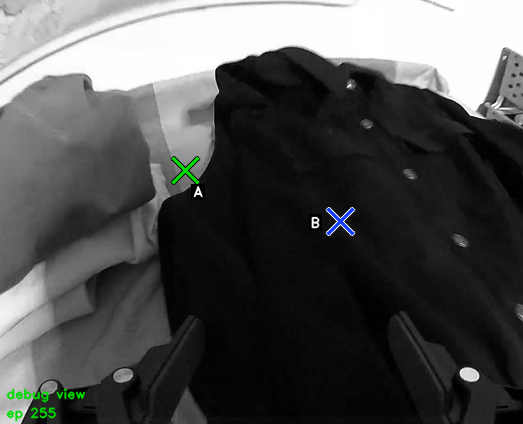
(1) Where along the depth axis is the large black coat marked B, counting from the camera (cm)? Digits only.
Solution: 17.7
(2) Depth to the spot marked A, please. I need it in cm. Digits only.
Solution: 28.7
